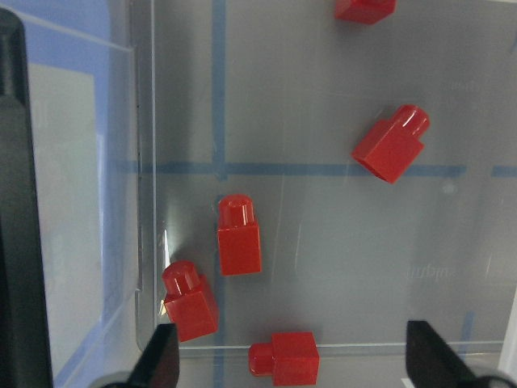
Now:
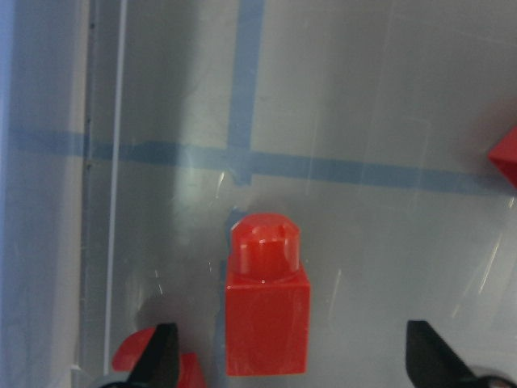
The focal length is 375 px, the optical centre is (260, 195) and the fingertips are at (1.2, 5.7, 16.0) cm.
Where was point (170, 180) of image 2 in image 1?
[184, 181]
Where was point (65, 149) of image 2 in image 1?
[128, 169]
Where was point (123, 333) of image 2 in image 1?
[164, 265]
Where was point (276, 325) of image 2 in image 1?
[243, 247]
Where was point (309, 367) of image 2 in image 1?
[263, 269]
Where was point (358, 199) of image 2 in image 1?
[283, 183]
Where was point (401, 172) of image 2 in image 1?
[304, 167]
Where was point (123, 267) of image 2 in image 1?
[162, 229]
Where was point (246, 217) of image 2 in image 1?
[225, 197]
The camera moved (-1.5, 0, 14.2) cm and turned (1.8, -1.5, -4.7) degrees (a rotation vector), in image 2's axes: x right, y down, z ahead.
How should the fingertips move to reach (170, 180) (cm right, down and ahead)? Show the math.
Same point in image 1: (184, 181)
Lens distortion: small, but the shift is too small to rely on once the turn is undone
Estimated depth ≈ 15.8 cm
Right of the camera = (x - centre x) · depth / focal length = (170 - 260) · 15.8 / 375 = -3.8 cm
Down from the camera = (y - centre y) · depth / focal length = (180 - 195) · 15.8 / 375 = -0.6 cm
From the fingertips = (right, down, depth) - fingertips = (-3.8, -0.6, 15.8) - (1.2, 5.7, 16.0) = (-5.0, -6.3, -0.2) cm
If I closed now, would that point be between the fingertips? no
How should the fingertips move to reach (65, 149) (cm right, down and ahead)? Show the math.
Same point in image 1: (128, 169)
Lens distortion: small
Corrected for the turn = (128, 169) rotated by (-1.8, 1.5, 4.7) degrees = (141, 171)
Parallax in x = 141 - 65 = 76 px
Pixels from centre = 141 - 260 = -119 px
Depth = (focal length · move right - pixels from centre · move ahead) / parallax = (375 · (-1.5) - (-119) · 14.2) / 76 = (-562.5 - (-1689.8)) / 76 = 1127.3 / 76 = 14.8 cm
Right of the camera = (x - centre x) · depth / focal length = (65 - 260) · 14.8 / 375 = -7.7 cm
Down from the camera = (y - centre y) · depth / focal length = (149 - 195) · 14.8 / 375 = -1.8 cm
From the fingertips = (right, down, depth) - fingertips = (-7.7, -1.8, 14.8) - (1.2, 5.7, 16.0) = (-8.9, -7.5, -1.2) cm
If I closed now, would that point be between the fingertips? no
